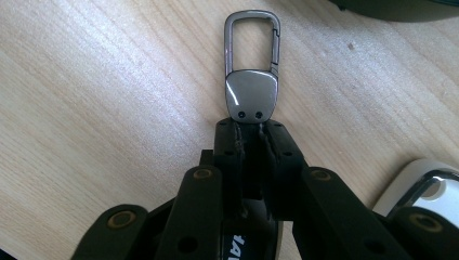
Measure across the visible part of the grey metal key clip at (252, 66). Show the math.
True size ≈ 2.1 cm
Endpoints: (225, 66), (277, 66)
Size in the image = 277 − 225 = 52 px
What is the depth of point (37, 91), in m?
0.101
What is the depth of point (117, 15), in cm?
9.2
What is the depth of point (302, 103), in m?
0.104
